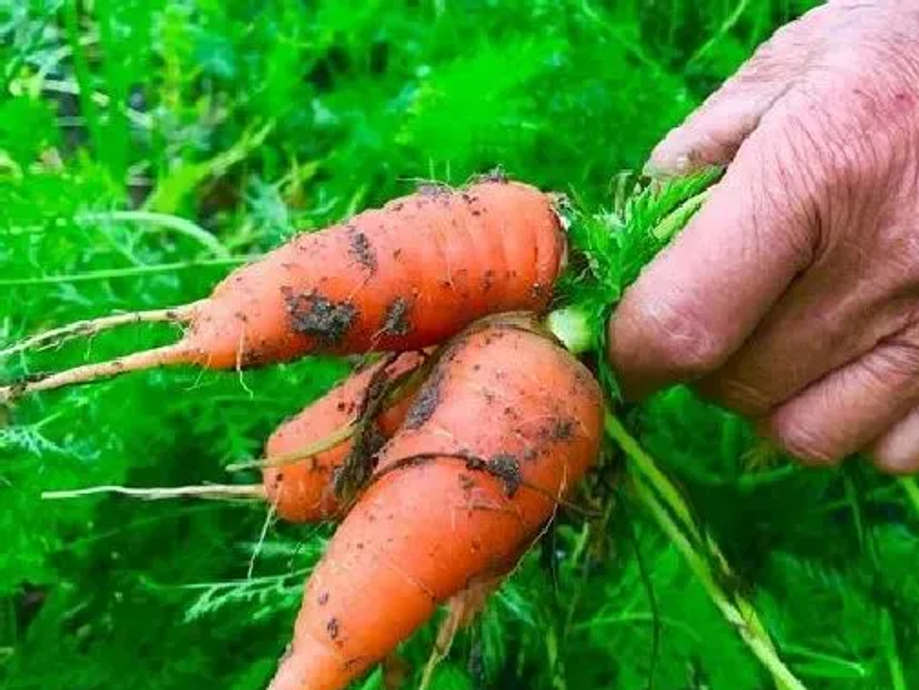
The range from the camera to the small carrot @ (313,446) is 39.8 cm.
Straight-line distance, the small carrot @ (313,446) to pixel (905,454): 11.3 cm.
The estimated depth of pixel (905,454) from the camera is 41.6 cm.
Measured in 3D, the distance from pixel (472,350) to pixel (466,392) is 1.0 cm.
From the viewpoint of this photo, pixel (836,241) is 38.5 cm away.
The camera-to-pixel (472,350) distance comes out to 40.1 cm.
